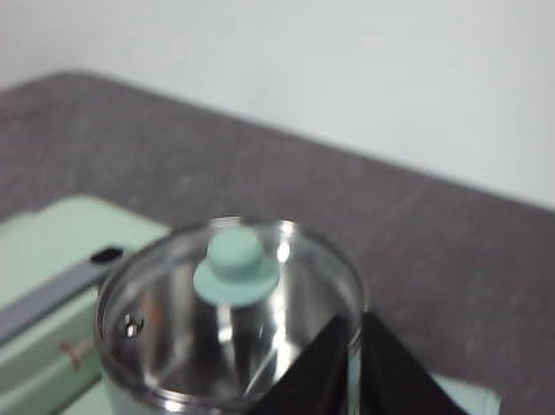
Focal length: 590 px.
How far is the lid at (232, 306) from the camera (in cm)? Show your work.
Physical span: about 15.5 cm
Edges: (108, 375), (337, 250)
Span in pixels = sqrt((337 - 108)^2 + (375 - 250)^2) = 261 px
Depth = focal length * physical span / span in pixels = 590 * 15.5 / 261 = 35.0 cm
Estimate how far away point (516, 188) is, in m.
0.776
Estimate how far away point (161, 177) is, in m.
0.760
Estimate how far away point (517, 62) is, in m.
0.707
